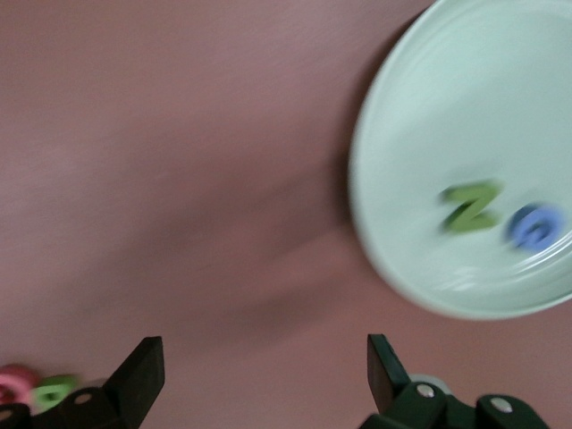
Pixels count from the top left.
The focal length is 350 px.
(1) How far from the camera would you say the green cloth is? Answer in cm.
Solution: I don't see a green cloth.
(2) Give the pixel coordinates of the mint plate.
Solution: (421,133)
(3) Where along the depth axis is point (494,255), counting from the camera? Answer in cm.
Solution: Looking through the camera, point (494,255) is about 22.8 cm away.
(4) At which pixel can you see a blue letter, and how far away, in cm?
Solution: (535,225), 21.9 cm
